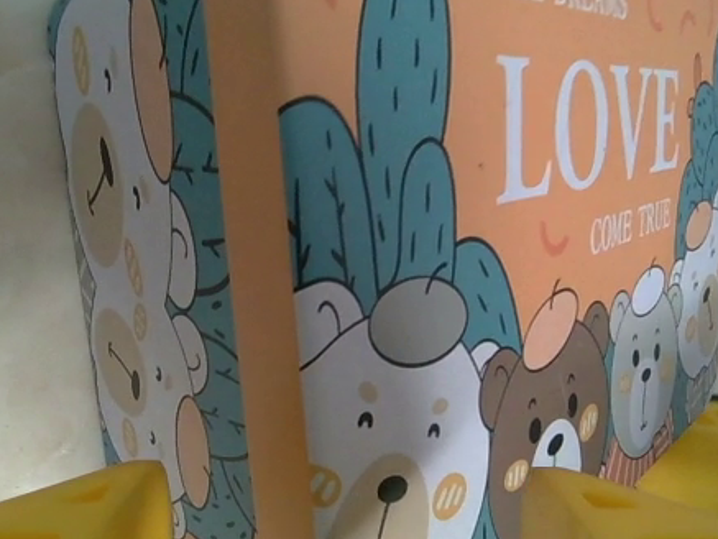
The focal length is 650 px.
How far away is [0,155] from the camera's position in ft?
0.391

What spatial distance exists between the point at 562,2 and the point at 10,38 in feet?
0.338

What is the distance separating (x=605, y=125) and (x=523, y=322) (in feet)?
0.159

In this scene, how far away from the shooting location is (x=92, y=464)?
0.138 meters

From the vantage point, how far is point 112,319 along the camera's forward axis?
4.84 inches

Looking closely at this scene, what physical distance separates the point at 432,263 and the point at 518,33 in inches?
1.71

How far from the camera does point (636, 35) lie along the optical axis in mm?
143

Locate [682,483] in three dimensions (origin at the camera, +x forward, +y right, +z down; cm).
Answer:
(22.0, 10.9, 7.2)

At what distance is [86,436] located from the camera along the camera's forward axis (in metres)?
0.136

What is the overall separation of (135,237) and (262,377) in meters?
0.038

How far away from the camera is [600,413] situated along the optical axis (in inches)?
5.81

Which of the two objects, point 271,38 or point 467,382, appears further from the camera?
point 467,382

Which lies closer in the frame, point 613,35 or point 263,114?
point 263,114

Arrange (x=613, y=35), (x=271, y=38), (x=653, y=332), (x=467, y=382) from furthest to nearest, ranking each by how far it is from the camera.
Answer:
(x=653, y=332) > (x=613, y=35) > (x=467, y=382) > (x=271, y=38)

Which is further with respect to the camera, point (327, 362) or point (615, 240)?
point (615, 240)

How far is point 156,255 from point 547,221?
0.071 metres

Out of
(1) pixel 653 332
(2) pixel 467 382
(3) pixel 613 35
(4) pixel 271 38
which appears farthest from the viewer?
(1) pixel 653 332

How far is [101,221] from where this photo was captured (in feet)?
0.387

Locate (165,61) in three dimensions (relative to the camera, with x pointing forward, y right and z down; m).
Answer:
(0.092, -0.028, -0.030)

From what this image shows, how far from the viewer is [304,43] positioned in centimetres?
7.6

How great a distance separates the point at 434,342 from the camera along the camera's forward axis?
10.0 cm

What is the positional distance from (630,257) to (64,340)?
127mm

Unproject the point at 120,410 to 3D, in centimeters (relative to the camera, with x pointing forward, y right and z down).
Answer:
(12.7, -4.7, 2.8)
